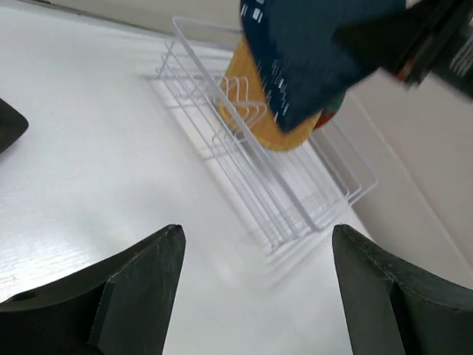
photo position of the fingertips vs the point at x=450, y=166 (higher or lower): lower
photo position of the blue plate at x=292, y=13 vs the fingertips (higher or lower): higher
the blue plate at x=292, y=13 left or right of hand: right
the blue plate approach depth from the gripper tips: 273 millimetres
